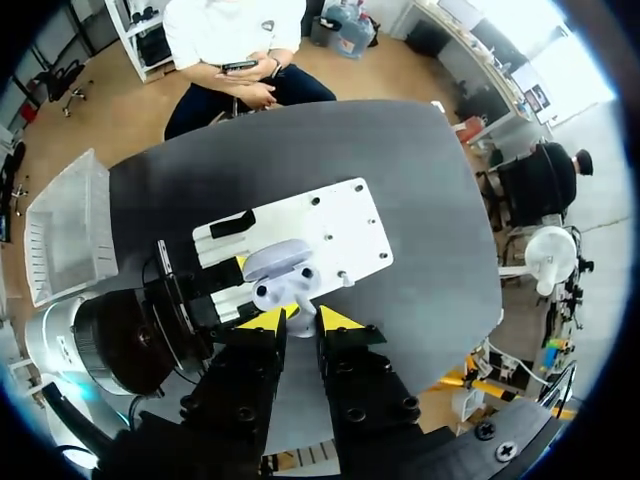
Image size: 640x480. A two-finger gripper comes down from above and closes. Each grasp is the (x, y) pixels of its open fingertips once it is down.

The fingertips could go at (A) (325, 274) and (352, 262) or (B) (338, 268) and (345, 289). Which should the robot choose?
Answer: B

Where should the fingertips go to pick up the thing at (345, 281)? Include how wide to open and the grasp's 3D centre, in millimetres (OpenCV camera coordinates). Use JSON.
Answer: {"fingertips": [[332, 281], [352, 274]], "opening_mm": 35, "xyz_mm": [53, 69, 317]}

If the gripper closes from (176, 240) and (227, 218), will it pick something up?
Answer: No

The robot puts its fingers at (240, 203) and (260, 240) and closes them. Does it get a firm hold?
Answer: Yes

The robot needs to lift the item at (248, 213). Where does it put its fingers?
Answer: [[230, 213], [238, 241]]

